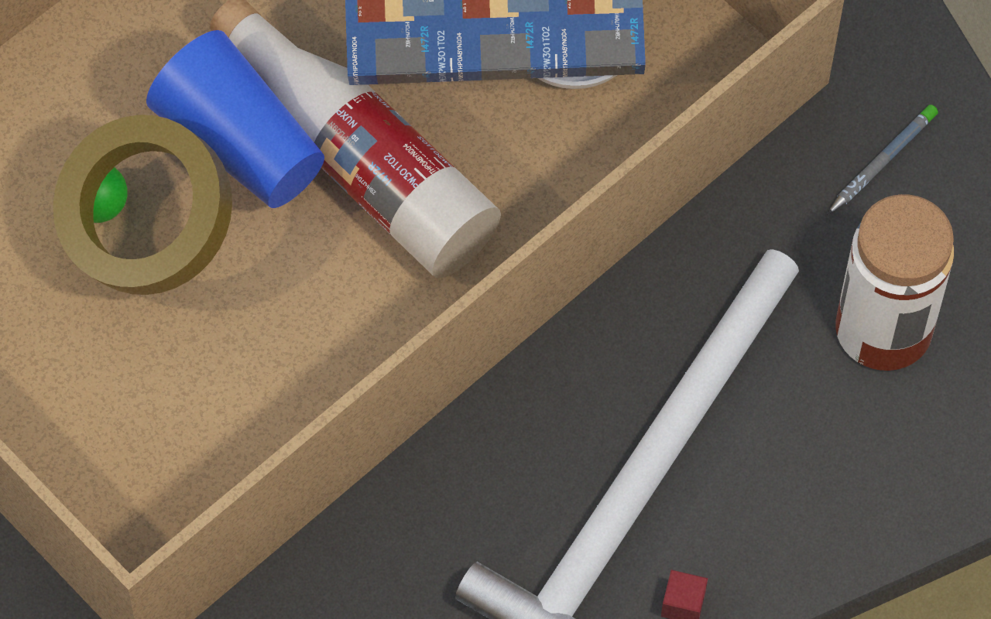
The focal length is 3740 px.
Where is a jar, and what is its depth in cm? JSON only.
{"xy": [895, 282], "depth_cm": 228.0}
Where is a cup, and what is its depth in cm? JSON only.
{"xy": [236, 118], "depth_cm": 237.6}
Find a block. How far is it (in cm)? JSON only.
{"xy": [684, 596], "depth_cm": 229.8}
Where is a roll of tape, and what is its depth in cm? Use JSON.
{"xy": [89, 179], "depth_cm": 237.6}
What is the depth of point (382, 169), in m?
2.383
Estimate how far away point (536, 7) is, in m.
2.391
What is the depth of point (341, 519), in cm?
234.2
